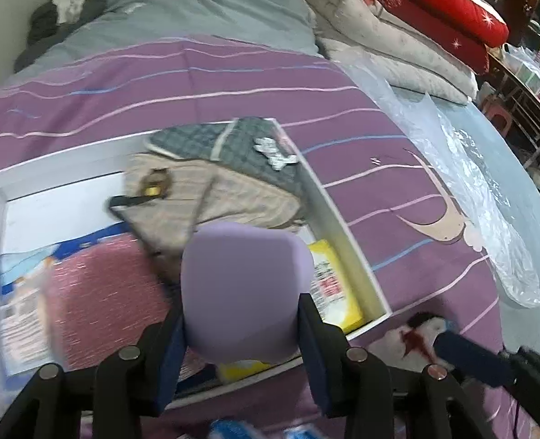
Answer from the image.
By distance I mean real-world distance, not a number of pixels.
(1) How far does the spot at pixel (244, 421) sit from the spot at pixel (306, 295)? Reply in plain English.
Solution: The distance is about 3.8 inches.
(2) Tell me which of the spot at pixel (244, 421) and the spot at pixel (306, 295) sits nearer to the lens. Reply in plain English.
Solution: Should be the spot at pixel (306, 295).
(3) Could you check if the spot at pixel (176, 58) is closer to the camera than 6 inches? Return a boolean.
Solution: false
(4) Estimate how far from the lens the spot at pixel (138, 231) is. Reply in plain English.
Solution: 5.5 inches.
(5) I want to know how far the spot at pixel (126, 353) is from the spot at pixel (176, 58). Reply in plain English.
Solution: Roughly 11.8 inches.
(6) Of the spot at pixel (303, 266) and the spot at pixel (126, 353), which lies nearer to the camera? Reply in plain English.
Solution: It's the spot at pixel (126, 353).
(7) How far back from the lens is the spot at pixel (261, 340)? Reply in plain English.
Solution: Around 4.0 inches.
